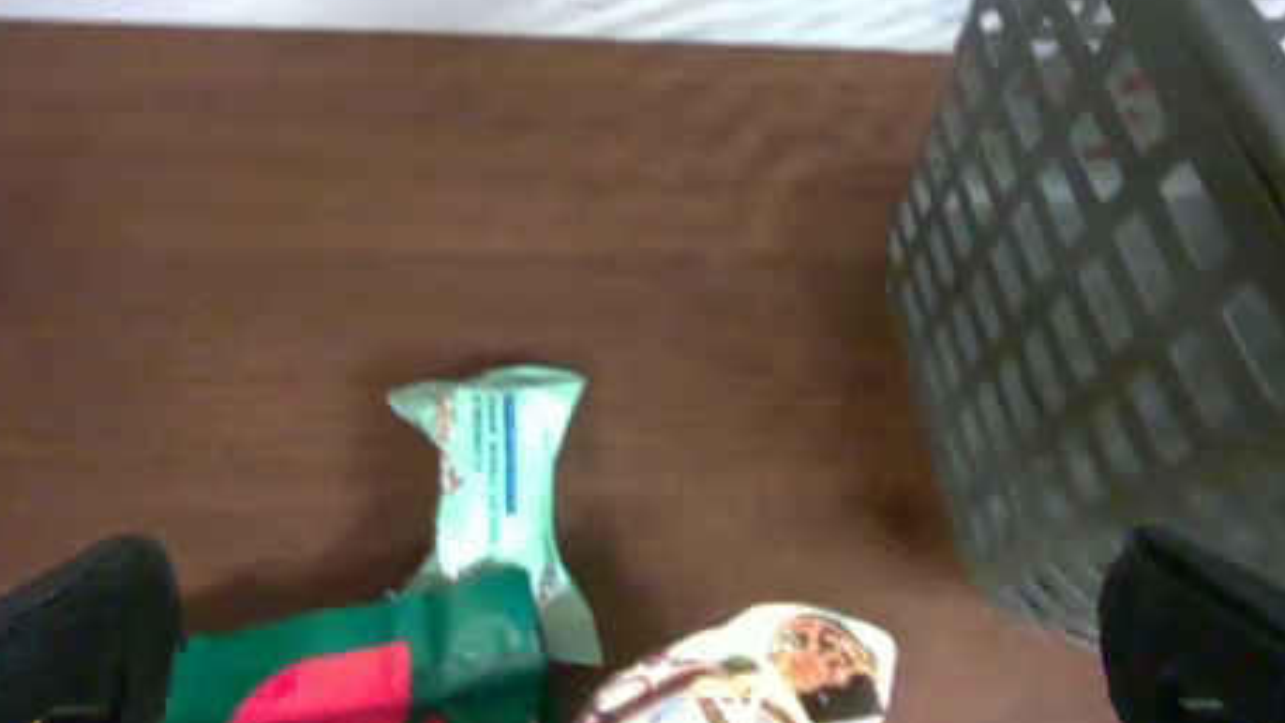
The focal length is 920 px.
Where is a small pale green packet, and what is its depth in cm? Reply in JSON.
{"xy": [493, 471], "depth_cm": 35.6}
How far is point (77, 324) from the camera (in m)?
0.419
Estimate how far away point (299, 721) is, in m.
0.307
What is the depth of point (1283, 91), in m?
0.171
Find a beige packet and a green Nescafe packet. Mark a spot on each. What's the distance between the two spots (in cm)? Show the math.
Beige packet: at (732, 696), depth ~ 30.1 cm
Green Nescafe packet: at (352, 696), depth ~ 31.3 cm
Difference in the image plane ~ 13.0 cm
Depth difference = 31.3 - 30.1 = 1.2 cm
Straight-line distance = sqrt(difference in the image plane**2 + depth difference**2) = sqrt(13.0**2 + 1.2**2) = 13.1 cm
